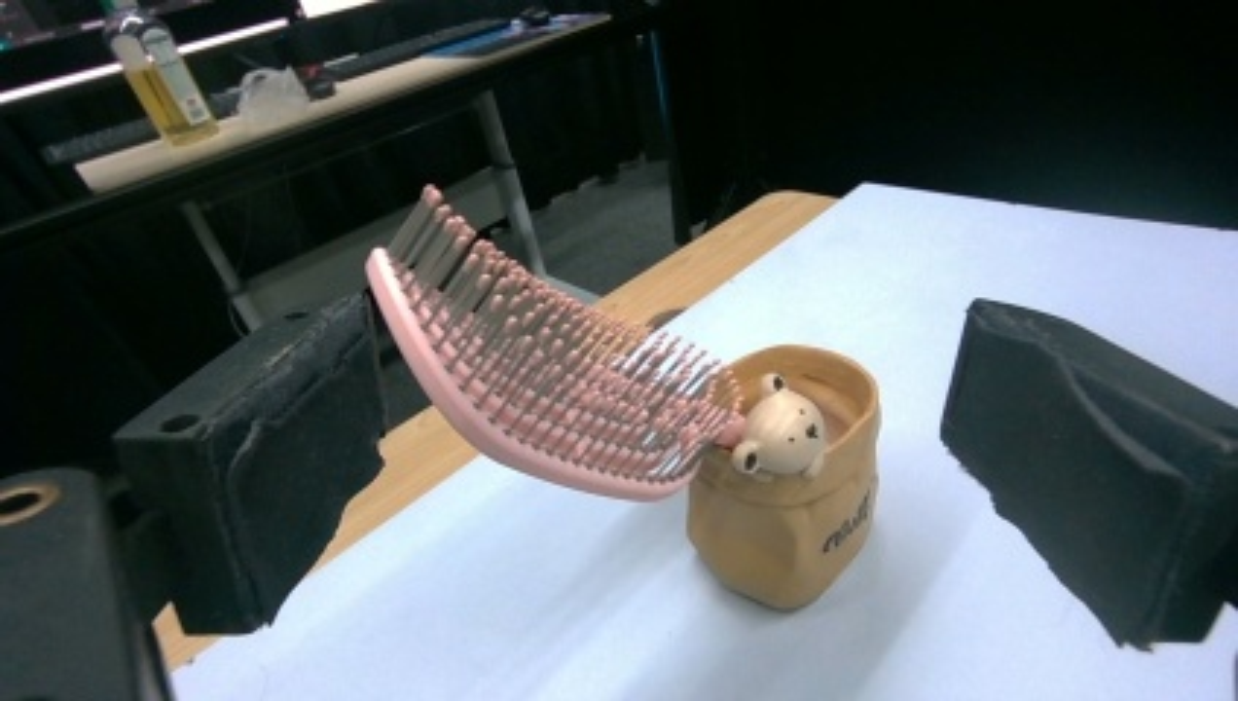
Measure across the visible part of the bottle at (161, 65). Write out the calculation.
Physical span ≈ 8.5 cm
Endpoints: (130, 82), (179, 56)
Span in the image = √((179 − 130)² + (82 − 56)²) = 55 px
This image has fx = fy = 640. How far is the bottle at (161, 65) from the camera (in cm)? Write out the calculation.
Depth = focal length × physical span / span in the image = 640 × 8.5 / 55 = 98.9 cm
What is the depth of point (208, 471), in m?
0.063
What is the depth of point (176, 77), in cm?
98.1
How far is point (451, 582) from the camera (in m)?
0.304
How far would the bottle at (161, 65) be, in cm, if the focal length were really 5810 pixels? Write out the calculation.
Depth = focal length × physical span / span in the image = 5810 × 8.5 / 55 = 897.9 cm
